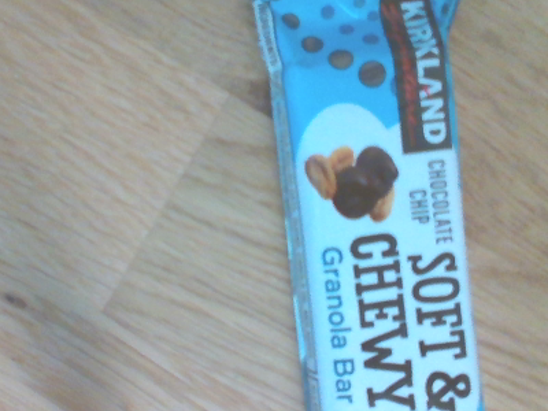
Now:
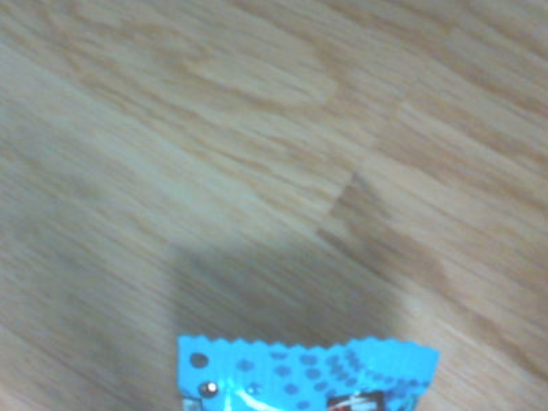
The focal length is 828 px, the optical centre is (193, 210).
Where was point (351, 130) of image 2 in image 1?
out of view
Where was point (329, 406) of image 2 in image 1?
[382, 4]
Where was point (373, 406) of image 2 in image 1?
[420, 4]
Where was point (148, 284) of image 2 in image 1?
out of view
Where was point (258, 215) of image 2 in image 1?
out of view
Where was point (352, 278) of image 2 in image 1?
out of view
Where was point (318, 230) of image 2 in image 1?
out of view
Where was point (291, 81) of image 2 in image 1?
out of view
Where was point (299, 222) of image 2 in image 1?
out of view
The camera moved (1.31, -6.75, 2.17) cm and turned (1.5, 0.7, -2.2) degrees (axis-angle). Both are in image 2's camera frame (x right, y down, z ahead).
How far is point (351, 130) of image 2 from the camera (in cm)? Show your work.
In image 1: out of view, so can't triangulate
Depth by eye ≈ 15.0 cm
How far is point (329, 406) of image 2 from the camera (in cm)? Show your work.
In image 1: (382, 4)
Lens distortion: small
With the camera's turn undone = (382, 4) rotated by (-1.5, -0.7, 2.2) degrees = (378, 35)
Parallax in y = 35 - 406 = -371 px
Pixels from centre = 35 - 210 = -175 px
Depth = (focal length × move down - pixels from centre × move ahead) / parallax = (828 × (-6.75) - (-175) × 2.17) / (-371) = (-5589 - (-379.75)) / (-371) = -5209.25 / (-371) = 14.0 cm
